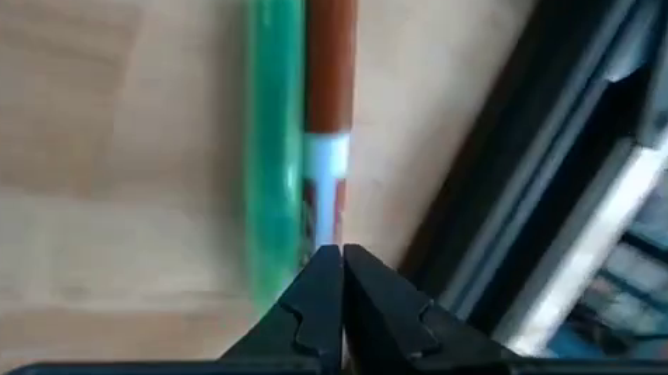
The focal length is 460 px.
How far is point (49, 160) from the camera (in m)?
0.083
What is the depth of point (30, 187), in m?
0.083
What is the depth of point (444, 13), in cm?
11.9
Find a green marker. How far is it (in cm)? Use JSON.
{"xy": [275, 79], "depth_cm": 9.3}
